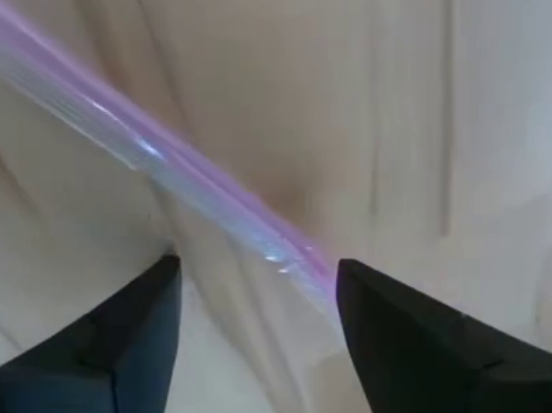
**Question:** From the wrist camera, does the translucent pink utensil near 72,102 show up left or right of the gripper? Tell me briefly.
**Answer:** Easy: left.

**Question:** Operator here: in the gripper camera, should I jog up or down to aim at the translucent pink utensil near 72,102? Answer in a sentence.
**Answer:** Shift up.

